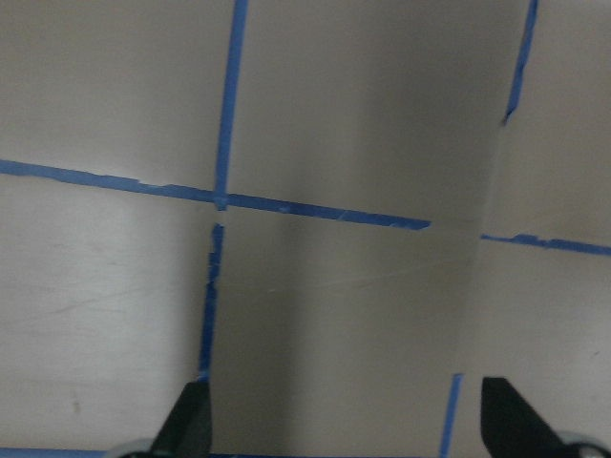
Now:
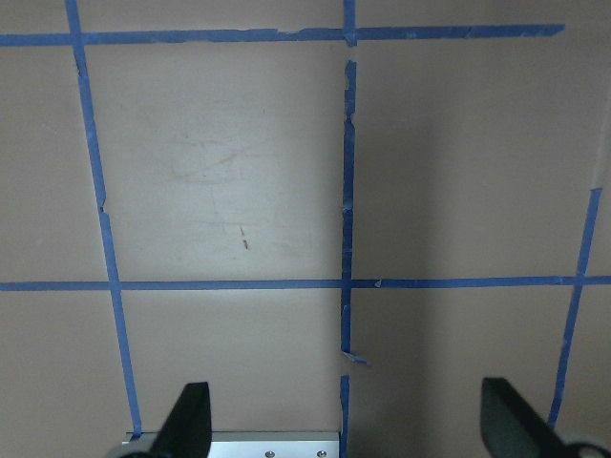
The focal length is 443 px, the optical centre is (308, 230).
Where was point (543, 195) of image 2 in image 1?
[406, 376]
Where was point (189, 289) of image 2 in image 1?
out of view
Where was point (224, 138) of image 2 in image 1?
[62, 287]
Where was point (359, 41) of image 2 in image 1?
[229, 206]
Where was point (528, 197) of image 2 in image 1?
[391, 376]
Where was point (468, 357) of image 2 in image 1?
out of view
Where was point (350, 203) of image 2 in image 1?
[204, 370]
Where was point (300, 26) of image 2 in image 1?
[166, 182]
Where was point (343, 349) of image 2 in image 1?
out of view
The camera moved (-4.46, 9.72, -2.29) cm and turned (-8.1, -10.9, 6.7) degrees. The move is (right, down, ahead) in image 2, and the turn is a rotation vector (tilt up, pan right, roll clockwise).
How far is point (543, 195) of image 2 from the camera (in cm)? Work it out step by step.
Match in image 1: (406, 376)
Lens distortion: small
Without the rotation = (406, 376) rotated by (8.1, 10.9, -6.7) degrees = (508, 299)
Disparity in y = 299 - 195 = 104 px
Pixels from centre = 299 - 230 = 69 px
Depth = (focal length * move down - pixels from centre * move ahead) / disparity = (443 * 9.72 - 69 * (-2.29)) / 104 = (4305.96 - (-158.01)) / 104 = 4463.97 / 104 = 42.9 cm
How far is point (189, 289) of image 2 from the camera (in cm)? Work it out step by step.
Match in image 1: out of view, so can't triangulate
Depth ≈ 46.4 cm
